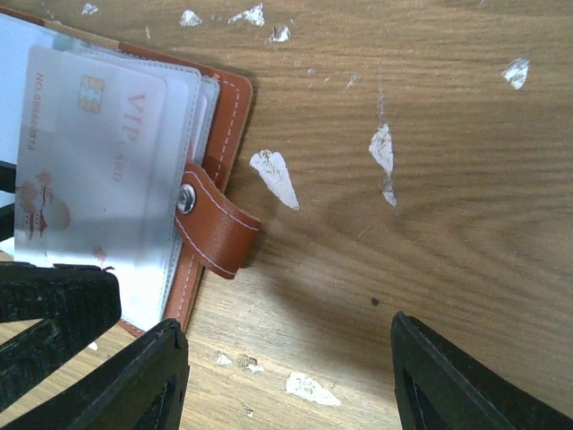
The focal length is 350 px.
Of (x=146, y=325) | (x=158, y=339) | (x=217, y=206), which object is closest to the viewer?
(x=158, y=339)

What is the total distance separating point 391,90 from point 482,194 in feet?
0.122

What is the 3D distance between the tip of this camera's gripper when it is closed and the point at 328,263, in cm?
2.5

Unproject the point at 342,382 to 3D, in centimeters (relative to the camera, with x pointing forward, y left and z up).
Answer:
(11.0, -1.7, -5.3)

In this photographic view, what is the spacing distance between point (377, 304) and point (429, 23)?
0.079m

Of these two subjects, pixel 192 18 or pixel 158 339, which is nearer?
pixel 158 339

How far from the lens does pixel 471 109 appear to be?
9.1 cm

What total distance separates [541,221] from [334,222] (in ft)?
0.175

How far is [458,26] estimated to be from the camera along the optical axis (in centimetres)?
9.0

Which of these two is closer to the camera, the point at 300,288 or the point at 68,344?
the point at 68,344

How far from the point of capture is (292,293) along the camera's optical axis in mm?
114

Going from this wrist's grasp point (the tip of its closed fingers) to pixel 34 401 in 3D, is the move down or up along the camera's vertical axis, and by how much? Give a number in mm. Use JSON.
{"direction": "down", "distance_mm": 59}

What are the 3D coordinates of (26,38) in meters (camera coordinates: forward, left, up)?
(0.137, 0.103, 0.070)

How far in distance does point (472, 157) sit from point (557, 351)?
0.054 meters

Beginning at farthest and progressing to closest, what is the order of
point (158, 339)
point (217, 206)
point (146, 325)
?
point (146, 325), point (217, 206), point (158, 339)

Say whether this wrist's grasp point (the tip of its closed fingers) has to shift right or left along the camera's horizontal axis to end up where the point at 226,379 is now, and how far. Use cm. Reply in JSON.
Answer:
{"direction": "left", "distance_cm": 2.3}

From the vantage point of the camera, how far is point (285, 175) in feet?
0.366

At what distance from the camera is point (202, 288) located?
127mm

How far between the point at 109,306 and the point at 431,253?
0.087 m

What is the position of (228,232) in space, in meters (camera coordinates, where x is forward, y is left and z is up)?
(0.104, 0.018, -0.005)

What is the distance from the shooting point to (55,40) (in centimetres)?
13.1

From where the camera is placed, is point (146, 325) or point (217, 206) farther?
point (146, 325)

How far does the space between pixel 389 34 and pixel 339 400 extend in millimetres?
111

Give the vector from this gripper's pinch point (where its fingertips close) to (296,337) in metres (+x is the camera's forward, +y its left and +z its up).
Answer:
(0.019, -0.002, -0.007)

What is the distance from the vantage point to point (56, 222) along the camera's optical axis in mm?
130

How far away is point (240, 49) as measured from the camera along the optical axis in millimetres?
114

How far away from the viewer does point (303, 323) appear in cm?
11.3
